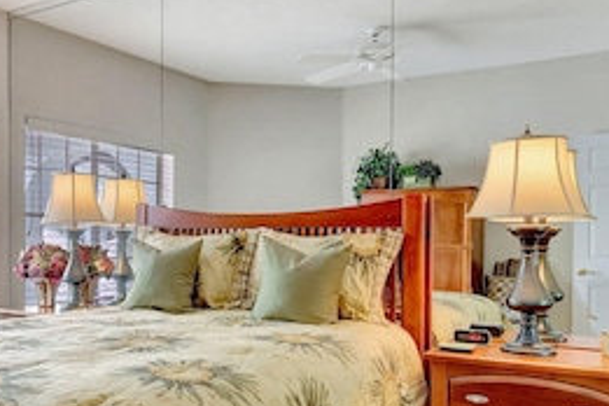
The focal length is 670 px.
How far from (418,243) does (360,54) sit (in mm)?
1106

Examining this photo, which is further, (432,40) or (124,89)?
(124,89)

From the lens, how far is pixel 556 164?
280 cm

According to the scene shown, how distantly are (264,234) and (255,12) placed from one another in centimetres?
157

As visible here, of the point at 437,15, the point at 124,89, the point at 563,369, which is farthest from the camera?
the point at 124,89

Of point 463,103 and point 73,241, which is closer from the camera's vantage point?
point 463,103

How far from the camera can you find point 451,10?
366 cm

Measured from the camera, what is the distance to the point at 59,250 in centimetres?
397

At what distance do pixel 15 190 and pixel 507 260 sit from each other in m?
3.18

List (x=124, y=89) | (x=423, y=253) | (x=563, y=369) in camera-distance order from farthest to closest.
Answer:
(x=124, y=89)
(x=423, y=253)
(x=563, y=369)

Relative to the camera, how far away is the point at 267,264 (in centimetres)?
300

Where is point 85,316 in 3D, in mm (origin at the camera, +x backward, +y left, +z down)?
(-2944, 1008, 520)

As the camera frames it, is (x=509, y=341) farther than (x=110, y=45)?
No

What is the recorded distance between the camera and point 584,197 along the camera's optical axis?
308cm

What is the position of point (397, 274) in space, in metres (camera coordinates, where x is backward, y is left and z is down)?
(-3.15, -0.38, 0.32)

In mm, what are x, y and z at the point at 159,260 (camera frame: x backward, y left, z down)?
(-3256, 722, 283)

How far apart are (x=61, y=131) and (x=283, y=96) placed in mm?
1752

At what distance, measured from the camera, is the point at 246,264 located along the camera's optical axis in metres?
3.31

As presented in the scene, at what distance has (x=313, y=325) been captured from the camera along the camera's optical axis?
2754 mm

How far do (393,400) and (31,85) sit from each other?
3385 mm

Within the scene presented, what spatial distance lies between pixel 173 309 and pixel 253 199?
819 millimetres

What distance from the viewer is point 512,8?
3.67 metres

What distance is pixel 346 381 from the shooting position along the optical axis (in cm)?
229
